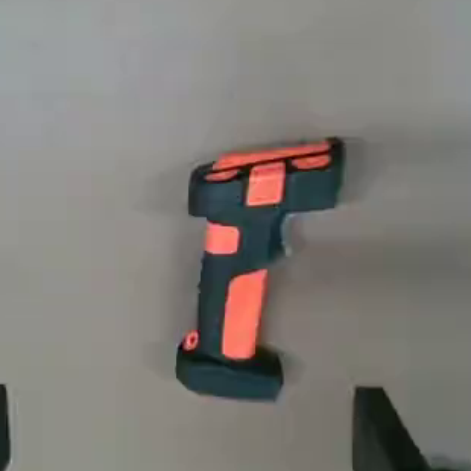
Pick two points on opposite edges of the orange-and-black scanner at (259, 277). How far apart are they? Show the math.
Physical size: about 18.4 cm
Opposite edges: (250, 400), (269, 147)
Size in pixels = sqrt((269 - 250)^2 + (400 - 147)^2) = 254 px
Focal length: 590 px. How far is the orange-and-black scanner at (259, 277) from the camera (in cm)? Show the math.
Distance from the camera = focal length * physical size / size in pixels = 590 * 18.4 / 254 = 42.7 cm
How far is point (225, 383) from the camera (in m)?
0.42
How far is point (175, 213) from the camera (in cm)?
42.2
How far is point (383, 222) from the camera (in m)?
0.42
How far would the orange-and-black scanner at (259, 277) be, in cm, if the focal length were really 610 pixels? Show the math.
Distance from the camera = focal length * physical size / size in pixels = 610 * 18.4 / 254 = 44.2 cm
